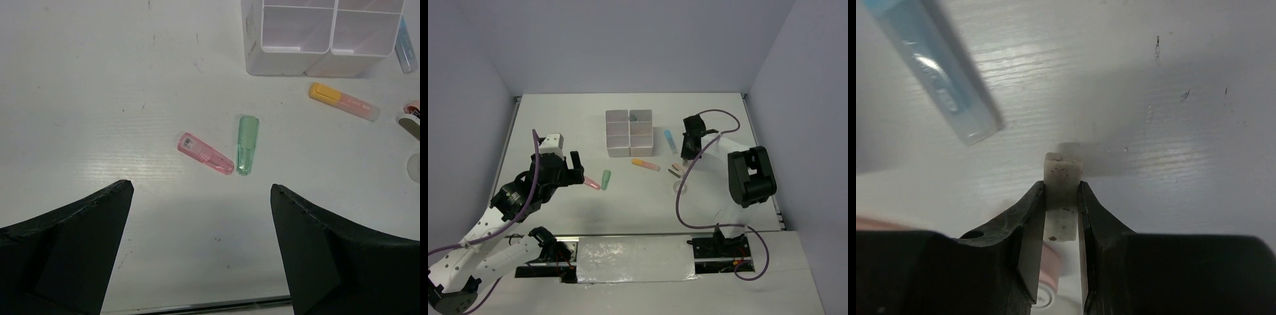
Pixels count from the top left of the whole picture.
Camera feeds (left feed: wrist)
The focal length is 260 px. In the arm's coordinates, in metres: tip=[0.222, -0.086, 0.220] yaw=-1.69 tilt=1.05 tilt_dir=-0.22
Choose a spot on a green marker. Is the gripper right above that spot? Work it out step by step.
Green marker: pixel (247, 144)
Where the gripper would land: (180, 195)
Gap right in the picture ≈ 0.092 m
Gap up in the picture ≈ 0.072 m
Picture right, in the arm's axes = (cos(yaw), sin(yaw)) = (cos(-1.69), sin(-1.69)) = (-0.119, -0.993)
Picture up, in the arm's axes = (-sin(yaw), cos(yaw)) = (0.993, -0.119)
Move = gap right * picture right + gap up * picture up = 0.092 * (-0.119, -0.993) + 0.072 * (0.993, -0.119) = (0.061, -0.100) m
Target = tip + move = (0.222, -0.086) + (0.061, -0.100) = (0.283, -0.186) m
Distance to move = sqrt(0.061^2 + (-0.100)^2) = 0.117 m
Lined up (within 0.02 m)? 0.117 >= 0.02, so no
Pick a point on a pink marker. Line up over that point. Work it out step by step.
Pink marker: pixel (205, 152)
Where the gripper would land: (180, 195)
Gap right in the picture ≈ 0.032 m
Gap up in the picture ≈ 0.058 m
Picture right, in the arm's axes = (cos(yaw), sin(yaw)) = (cos(-1.69), sin(-1.69)) = (-0.119, -0.993)
Picture up, in the arm's axes = (-sin(yaw), cos(yaw)) = (0.993, -0.119)
Move = gap right * picture right + gap up * picture up = 0.032 * (-0.119, -0.993) + 0.058 * (0.993, -0.119) = (0.054, -0.039) m
Target = tip + move = (0.222, -0.086) + (0.054, -0.039) = (0.276, -0.125) m
Distance to move = sqrt(0.054^2 + (-0.039)^2) = 0.067 m
Lined up before the move (within 0.02 m)? 0.067 >= 0.02, so no
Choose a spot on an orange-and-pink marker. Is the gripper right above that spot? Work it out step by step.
Orange-and-pink marker: pixel (344, 102)
Where the gripper would land: (180, 195)
Gap right in the picture ≈ 0.245 m
Gap up in the picture ≈ 0.144 m
Picture right, in the arm's axes = (cos(yaw), sin(yaw)) = (cos(-1.69), sin(-1.69)) = (-0.119, -0.993)
Picture up, in the arm's axes = (-sin(yaw), cos(yaw)) = (0.993, -0.119)
Move = gap right * picture right + gap up * picture up = 0.245 * (-0.119, -0.993) + 0.144 * (0.993, -0.119) = (0.114, -0.260) m
Target = tip + move = (0.222, -0.086) + (0.114, -0.260) = (0.336, -0.346) m
Distance to move = sqrt(0.114^2 + (-0.260)^2) = 0.284 m
Lined up (within 0.02 m)? 0.284 >= 0.02, so no
